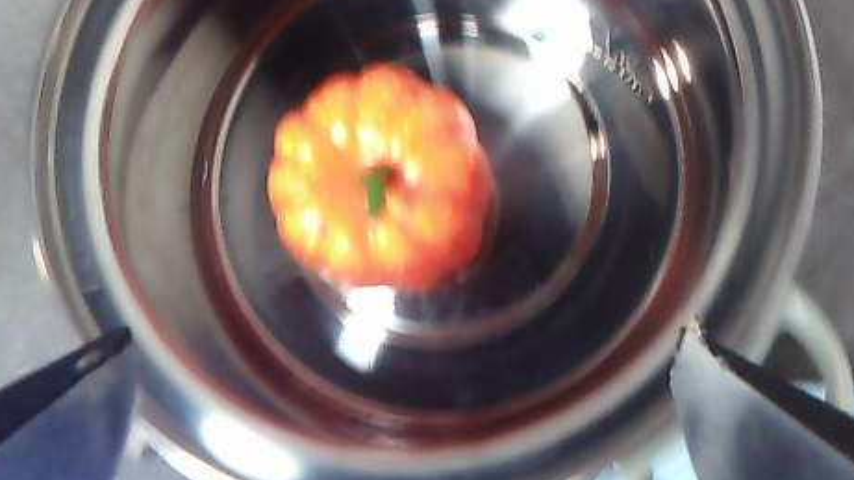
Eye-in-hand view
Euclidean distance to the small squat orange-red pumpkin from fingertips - 14 centimetres
